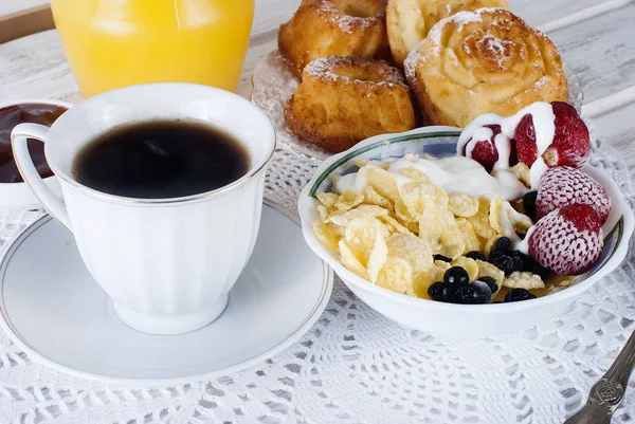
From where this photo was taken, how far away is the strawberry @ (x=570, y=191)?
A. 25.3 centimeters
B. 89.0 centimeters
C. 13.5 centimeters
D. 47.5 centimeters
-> D. 47.5 centimeters
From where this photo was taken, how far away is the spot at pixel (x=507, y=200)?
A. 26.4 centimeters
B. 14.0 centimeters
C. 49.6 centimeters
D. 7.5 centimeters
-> C. 49.6 centimeters
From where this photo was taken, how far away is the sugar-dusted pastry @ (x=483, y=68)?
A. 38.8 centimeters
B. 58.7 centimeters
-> B. 58.7 centimeters
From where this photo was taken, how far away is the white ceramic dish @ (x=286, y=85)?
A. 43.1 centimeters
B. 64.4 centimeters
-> B. 64.4 centimeters
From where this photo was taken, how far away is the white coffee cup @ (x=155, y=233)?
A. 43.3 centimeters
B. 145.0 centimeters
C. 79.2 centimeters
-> A. 43.3 centimeters
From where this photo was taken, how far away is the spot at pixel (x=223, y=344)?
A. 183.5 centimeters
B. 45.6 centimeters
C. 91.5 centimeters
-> B. 45.6 centimeters
